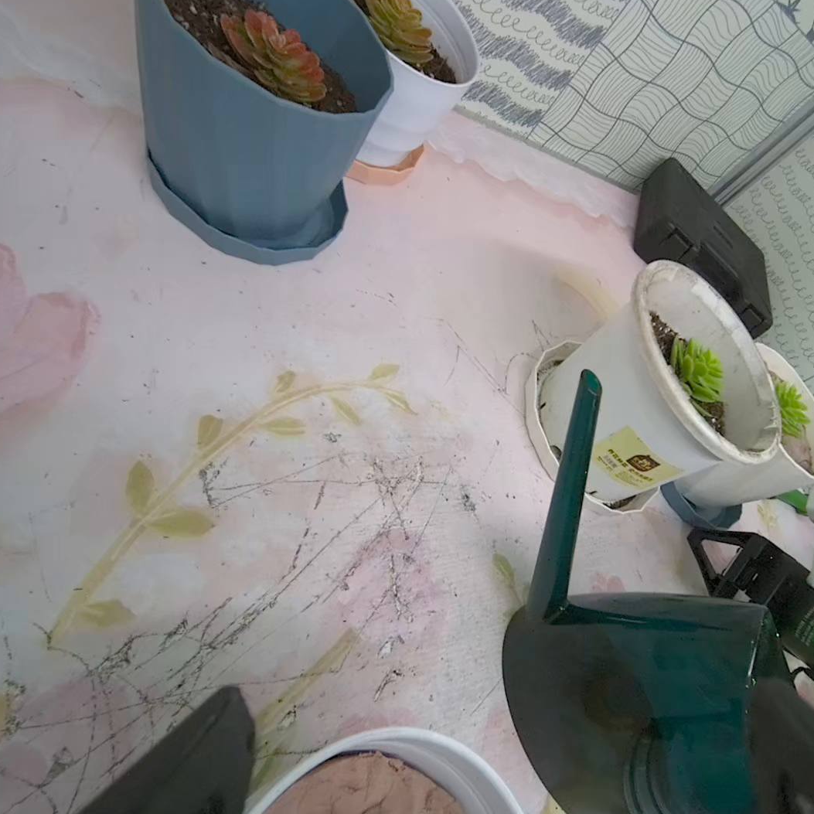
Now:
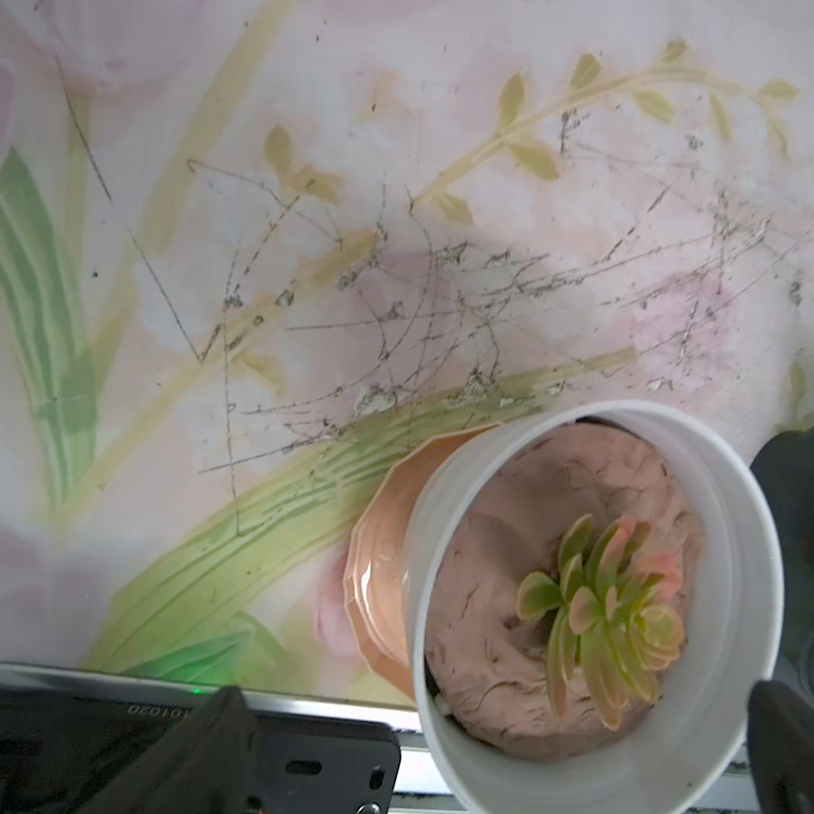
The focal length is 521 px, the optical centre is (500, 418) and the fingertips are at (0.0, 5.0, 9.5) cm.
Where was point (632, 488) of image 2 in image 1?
[370, 808]
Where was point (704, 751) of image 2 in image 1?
out of view
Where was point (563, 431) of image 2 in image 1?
[275, 809]
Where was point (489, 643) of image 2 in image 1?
out of view
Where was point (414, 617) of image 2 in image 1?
out of view
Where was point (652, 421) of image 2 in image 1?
[371, 742]
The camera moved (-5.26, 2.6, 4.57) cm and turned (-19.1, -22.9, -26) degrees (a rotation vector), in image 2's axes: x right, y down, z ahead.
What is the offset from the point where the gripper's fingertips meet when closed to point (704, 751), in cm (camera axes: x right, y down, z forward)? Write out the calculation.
In image 1: out of view, so can't triangulate
Depth ~ 18.0 cm
Right of the camera ~ 7.1 cm
Down from the camera ~ 10.8 cm
From the fingertips = (right, down, depth) - fingertips = (7.1, 10.8, 18.0) - (0.0, 5.0, 9.5) = (7.1, 5.8, 8.5) cm
Is that point where the fingertips would close? no
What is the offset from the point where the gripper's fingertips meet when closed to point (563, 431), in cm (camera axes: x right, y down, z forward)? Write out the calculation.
In image 1: (275, 809)
Lens distortion: small
Corrected for the turn = (275, 809) rotated by (19.1, 22.9, 26) degrees = (427, 502)
Parallax in x = 427 - 563 = -136 px
Pixels from centre = 427 - 500 = -73 px
Depth = (focal length * move right - pixels from centre * move ahead) / parallax = (521 * (-5.26) - (-73) * 4.57) / (-136) = (-2740.46 - (-333.61)) / (-136) = -2406.85 / (-136) = 17.7 cm
Right of the camera = (x - centre x) * depth / focal length = (563 - 500) * 17.7 / 521 = 2.1 cm
Down from the camera = (y - centre y) * depth / focal length = (431 - 418) * 17.7 / 521 = 0.4 cm
From the fingertips = (right, down, depth) - fingertips = (2.1, 0.4, 17.7) - (0.0, 5.0, 9.5) = (2.1, -4.6, 8.2) cm
Is that point where the fingertips would close? no
